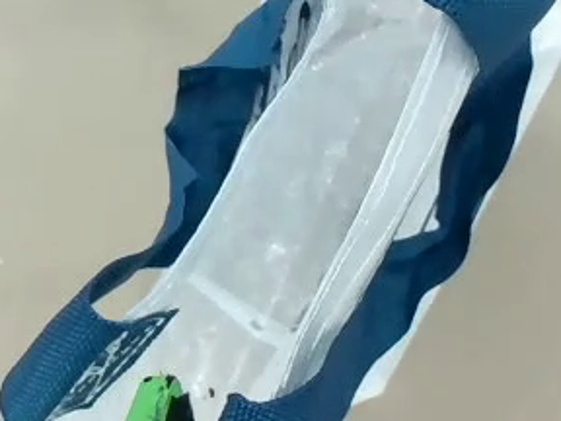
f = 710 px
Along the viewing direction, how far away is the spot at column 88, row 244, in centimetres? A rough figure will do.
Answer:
About 45 cm.
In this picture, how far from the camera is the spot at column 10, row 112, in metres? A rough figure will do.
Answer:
Roughly 0.46 m from the viewpoint.
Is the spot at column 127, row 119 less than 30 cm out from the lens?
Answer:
No
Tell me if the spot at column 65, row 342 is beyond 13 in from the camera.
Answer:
No
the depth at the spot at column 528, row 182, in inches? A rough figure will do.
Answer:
It's about 15 in away.
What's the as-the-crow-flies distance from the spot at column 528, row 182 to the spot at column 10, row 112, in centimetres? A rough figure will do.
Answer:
I get 34 cm.
